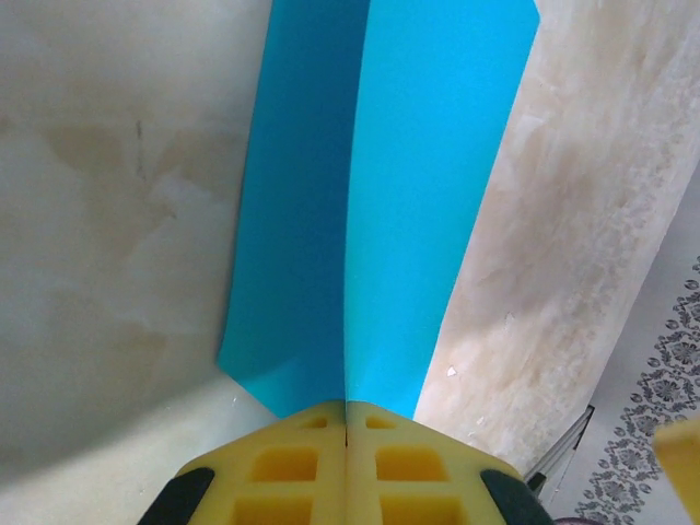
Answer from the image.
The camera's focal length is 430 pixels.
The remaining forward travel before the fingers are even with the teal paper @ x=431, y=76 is 4 cm.
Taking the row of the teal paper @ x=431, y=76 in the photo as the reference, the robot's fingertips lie below it.
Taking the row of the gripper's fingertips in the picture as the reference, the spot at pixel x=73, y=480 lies below it.
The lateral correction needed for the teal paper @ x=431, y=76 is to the right.
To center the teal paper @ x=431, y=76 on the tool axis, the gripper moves 2 cm right and 7 cm up.
